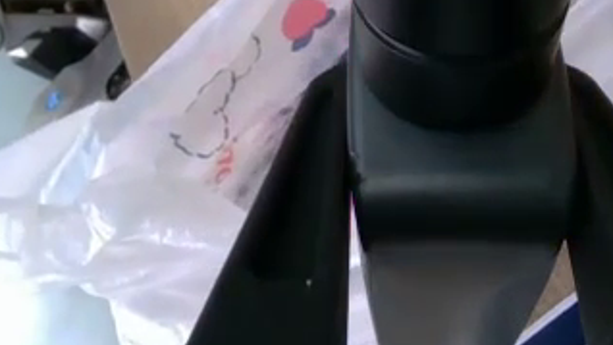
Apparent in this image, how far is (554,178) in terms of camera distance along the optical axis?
3.84 inches

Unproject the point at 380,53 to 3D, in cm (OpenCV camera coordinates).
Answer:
(1.1, -1.8, 9.2)

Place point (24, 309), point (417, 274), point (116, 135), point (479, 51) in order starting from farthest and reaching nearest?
point (24, 309) → point (116, 135) → point (417, 274) → point (479, 51)

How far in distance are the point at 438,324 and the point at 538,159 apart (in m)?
0.057

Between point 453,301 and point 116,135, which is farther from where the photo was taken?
point 116,135

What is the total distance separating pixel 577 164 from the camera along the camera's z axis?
0.100 meters

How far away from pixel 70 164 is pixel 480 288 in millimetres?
253

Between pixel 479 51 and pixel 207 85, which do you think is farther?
pixel 207 85

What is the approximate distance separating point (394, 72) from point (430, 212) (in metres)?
0.024

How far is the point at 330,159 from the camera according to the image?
10.6 cm

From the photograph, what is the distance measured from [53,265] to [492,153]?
0.691 feet

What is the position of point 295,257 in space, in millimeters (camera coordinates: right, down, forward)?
(-1, 12, 91)

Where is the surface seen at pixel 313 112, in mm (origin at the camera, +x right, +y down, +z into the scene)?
(2, -11, 114)

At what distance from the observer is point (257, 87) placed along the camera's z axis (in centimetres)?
35.5

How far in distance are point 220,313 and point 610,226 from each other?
55mm

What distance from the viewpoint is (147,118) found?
0.342m

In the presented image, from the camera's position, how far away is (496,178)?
9.9 centimetres

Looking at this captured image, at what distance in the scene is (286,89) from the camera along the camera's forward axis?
35.5 centimetres

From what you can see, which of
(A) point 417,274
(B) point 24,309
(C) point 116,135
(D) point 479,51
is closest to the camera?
(D) point 479,51

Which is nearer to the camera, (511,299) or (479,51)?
(479,51)

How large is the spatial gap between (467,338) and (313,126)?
7.1cm

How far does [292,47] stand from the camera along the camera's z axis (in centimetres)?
34.8

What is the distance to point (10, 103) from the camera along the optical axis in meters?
2.375
